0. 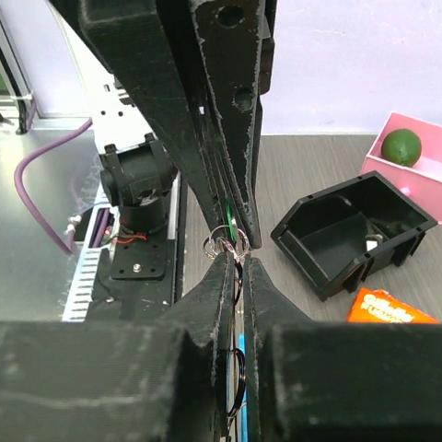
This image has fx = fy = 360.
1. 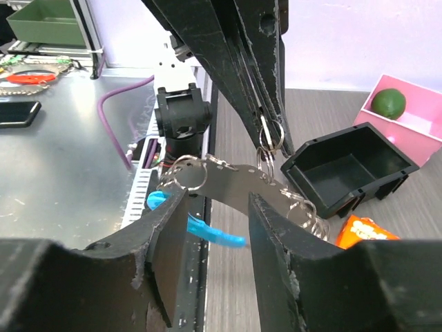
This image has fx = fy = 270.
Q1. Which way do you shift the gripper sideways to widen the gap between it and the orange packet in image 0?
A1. Left

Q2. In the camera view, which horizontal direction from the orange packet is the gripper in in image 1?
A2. Left

